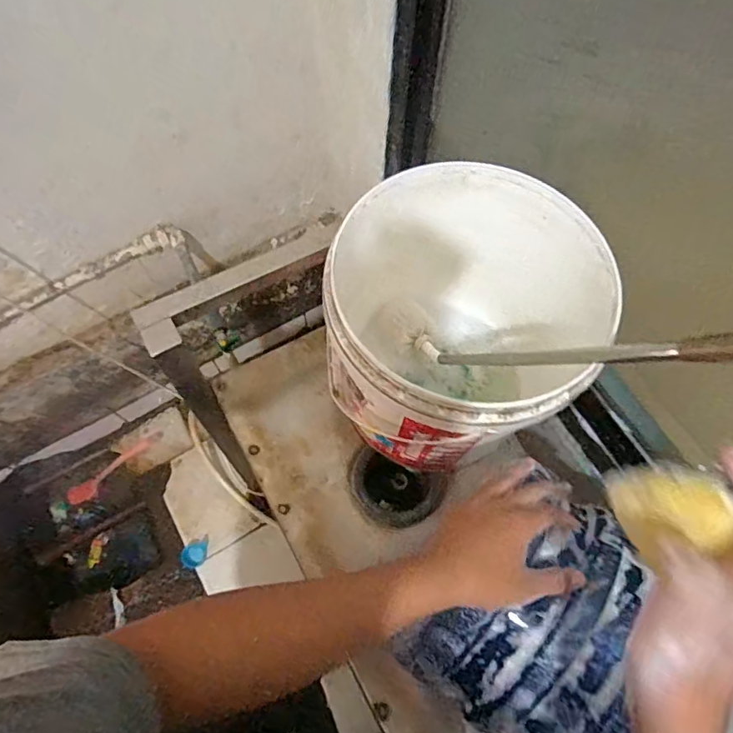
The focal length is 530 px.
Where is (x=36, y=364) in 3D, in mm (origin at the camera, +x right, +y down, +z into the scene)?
(-685, -4, 1095)

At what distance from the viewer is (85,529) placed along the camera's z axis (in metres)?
1.456

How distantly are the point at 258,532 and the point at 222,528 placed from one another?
9.2 cm

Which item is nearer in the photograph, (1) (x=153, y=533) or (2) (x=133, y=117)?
(2) (x=133, y=117)

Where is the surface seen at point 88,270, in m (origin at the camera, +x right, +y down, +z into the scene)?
(-0.522, -0.180, 0.993)

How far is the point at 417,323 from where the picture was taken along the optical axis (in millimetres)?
771

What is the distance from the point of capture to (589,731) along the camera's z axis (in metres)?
0.448

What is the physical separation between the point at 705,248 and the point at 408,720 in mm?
626

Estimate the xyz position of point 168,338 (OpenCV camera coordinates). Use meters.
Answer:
(-0.237, -0.033, 0.632)

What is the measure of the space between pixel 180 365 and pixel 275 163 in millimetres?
557

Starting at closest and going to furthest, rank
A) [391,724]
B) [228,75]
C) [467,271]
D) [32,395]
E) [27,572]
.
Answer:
[391,724]
[467,271]
[228,75]
[32,395]
[27,572]

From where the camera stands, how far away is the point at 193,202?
1048 mm

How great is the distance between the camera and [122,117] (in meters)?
0.878

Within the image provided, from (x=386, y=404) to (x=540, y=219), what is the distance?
0.293m

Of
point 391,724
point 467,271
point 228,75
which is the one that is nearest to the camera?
point 391,724

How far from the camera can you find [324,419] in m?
0.782

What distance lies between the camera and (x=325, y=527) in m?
0.728

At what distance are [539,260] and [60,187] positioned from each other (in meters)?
0.795

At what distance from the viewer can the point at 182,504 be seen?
4.478ft

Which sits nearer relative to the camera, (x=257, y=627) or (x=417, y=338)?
(x=257, y=627)

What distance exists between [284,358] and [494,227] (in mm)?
357

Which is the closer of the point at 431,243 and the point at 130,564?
the point at 431,243

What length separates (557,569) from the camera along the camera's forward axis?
1.533ft
